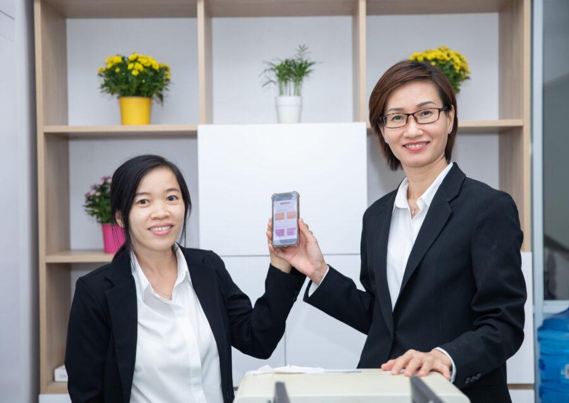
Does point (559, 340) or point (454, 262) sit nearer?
point (454, 262)

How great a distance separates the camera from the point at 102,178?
2840 mm

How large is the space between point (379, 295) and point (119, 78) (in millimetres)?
1807

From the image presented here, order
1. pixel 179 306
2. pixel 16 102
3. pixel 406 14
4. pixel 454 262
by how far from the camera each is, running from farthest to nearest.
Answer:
pixel 406 14 → pixel 16 102 → pixel 179 306 → pixel 454 262

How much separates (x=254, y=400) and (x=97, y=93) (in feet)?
8.23

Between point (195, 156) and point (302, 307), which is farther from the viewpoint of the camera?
point (195, 156)

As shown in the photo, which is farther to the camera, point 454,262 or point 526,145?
point 526,145

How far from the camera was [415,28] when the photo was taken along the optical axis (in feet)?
9.85

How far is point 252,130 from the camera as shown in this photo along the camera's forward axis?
8.39 feet

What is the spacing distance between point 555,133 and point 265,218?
4.64 ft

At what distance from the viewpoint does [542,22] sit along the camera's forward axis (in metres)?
2.63

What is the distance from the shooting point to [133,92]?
8.93ft

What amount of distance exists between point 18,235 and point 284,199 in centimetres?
150

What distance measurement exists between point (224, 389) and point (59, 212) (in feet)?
5.52

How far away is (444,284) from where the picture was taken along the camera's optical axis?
1.32 m

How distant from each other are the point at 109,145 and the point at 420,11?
5.83 ft

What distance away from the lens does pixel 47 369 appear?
2.62m

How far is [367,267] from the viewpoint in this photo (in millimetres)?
1627

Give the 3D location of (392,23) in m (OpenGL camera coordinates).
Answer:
(0.57, 0.94, -3.01)

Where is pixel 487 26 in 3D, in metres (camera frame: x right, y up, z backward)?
(1.06, 0.91, -2.98)

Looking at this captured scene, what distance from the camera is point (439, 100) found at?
147 cm

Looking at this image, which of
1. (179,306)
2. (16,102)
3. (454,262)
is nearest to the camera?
(454,262)

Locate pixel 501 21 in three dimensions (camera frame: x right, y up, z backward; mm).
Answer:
(1118, 930, -2936)
